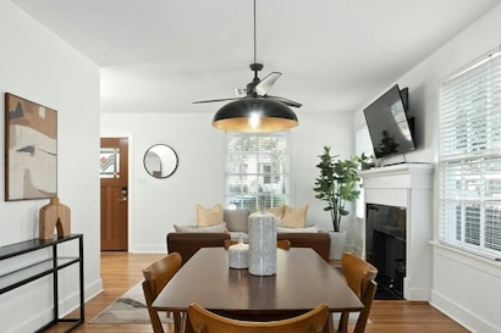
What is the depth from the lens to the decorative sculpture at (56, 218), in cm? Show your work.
Edges: (54, 196), (54, 238)
Actual size parallel to the image plane ~ 32.7 cm
Apparent size = 238 - 196 = 42 px
Focal length ~ 410 px
Distance from the camera = focal length * actual size / apparent size = 410 * 32.7 / 42 = 319.2 cm
